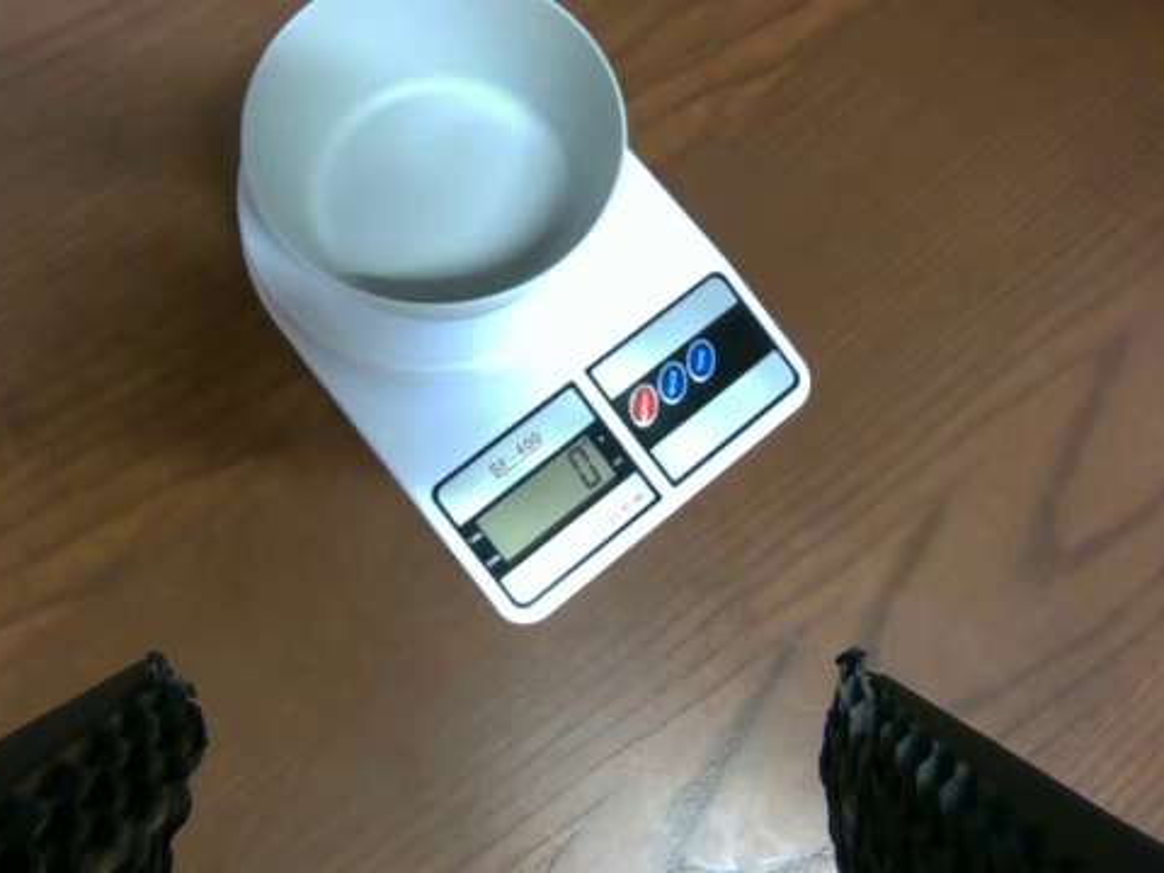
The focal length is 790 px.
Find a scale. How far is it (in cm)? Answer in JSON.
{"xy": [556, 398], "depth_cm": 29.4}
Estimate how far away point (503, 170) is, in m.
0.287
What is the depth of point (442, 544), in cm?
30.2
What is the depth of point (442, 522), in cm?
28.5
